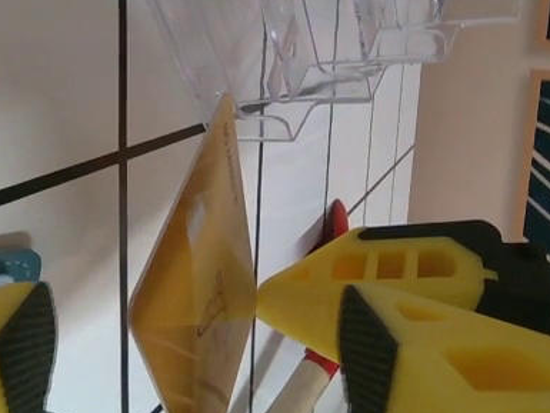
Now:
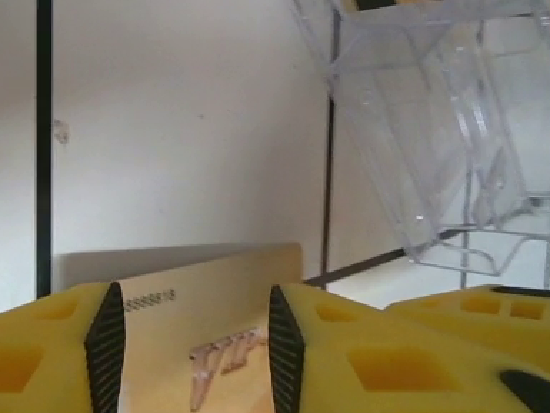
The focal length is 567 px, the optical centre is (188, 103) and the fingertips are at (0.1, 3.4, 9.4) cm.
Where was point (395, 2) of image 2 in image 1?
out of view
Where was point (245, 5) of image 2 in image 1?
out of view
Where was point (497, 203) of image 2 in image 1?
[291, 73]
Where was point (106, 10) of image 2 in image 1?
out of view
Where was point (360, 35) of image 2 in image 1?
out of view
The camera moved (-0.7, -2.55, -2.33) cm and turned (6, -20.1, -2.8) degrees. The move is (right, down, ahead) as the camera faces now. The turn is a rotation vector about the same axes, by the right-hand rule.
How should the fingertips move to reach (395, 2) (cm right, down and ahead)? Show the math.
In image 1: out of view, so can't triangulate
Estimated depth ≈ 16.4 cm
Right of the camera = (x − centre x) × depth / focal length = (395 − 188) × 16.4 / 567 = 6.0 cm
Down from the camera = (y − centre y) × depth / focal length = (2 − 103) × 16.4 / 567 = -2.9 cm
Offset = (right, down, depth) − fingertips = (6.0, -2.9, 16.4) − (0.1, 3.4, 9.4) = (5.9, -6.3, 7.0) cm
Between the fingers? no
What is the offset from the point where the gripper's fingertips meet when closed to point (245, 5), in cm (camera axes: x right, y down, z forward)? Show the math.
In image 1: out of view, so can't triangulate
Estimated depth ≈ 15.7 cm
Right of the camera = (x − centre x) × depth / focal length = (245 − 188) × 15.7 / 567 = 1.6 cm
Down from the camera = (y − centre y) × depth / focal length = (5 − 103) × 15.7 / 567 = -2.7 cm
Offset = (right, down, depth) − fingertips = (1.6, -2.7, 15.7) − (0.1, 3.4, 9.4) = (1.5, -6.1, 6.3) cm
Between the fingers? no
